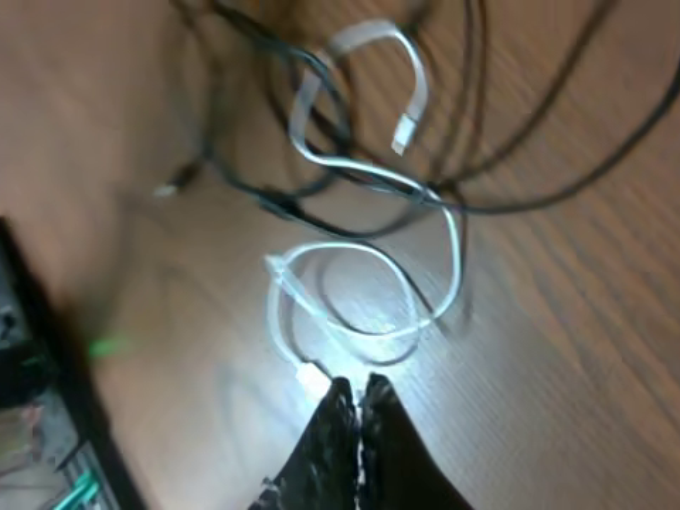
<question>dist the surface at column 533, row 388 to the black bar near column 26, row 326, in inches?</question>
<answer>19.2in.</answer>
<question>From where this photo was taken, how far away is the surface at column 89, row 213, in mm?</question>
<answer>472mm.</answer>
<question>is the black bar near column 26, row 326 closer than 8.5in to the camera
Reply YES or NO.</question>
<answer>NO.</answer>
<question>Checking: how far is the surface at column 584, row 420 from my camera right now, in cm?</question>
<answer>25.3cm.</answer>
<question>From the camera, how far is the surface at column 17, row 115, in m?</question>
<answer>0.540m.</answer>
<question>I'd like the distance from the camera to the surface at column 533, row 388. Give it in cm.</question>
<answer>26.6cm.</answer>
